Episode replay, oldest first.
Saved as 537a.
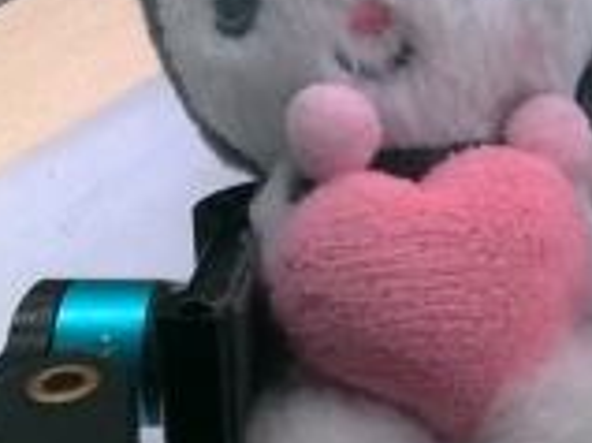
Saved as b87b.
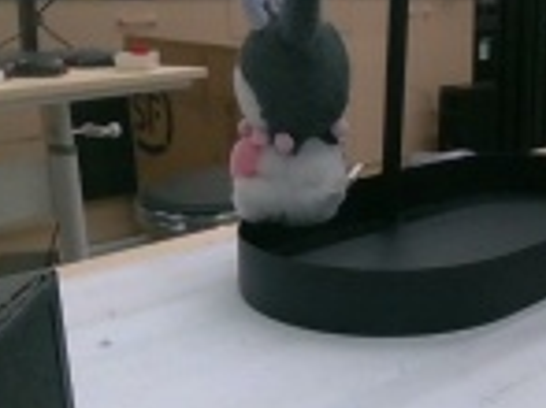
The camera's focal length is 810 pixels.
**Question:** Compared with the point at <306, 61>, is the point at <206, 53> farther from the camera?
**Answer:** yes

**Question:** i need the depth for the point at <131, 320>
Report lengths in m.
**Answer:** 0.366 m

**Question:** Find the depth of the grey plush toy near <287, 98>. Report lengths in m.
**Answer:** 0.377 m

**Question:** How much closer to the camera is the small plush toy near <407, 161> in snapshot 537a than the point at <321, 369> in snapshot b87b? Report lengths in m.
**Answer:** 0.236 m

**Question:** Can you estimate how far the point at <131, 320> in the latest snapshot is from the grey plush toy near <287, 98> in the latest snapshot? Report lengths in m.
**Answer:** 0.123 m

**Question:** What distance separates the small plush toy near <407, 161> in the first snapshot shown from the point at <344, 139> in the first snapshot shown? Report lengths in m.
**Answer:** 0.007 m

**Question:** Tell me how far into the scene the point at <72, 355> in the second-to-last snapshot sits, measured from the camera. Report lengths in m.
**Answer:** 0.076 m

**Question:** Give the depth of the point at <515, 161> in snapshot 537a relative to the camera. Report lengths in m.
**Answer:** 0.061 m

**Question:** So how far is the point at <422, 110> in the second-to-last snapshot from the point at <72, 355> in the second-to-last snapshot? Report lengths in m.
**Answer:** 0.039 m

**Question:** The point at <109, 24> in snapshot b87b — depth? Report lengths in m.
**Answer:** 2.549 m

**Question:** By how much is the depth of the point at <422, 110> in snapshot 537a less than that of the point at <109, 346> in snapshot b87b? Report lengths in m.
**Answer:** 0.273 m

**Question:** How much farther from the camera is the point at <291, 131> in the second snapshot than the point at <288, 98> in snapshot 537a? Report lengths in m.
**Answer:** 0.315 m

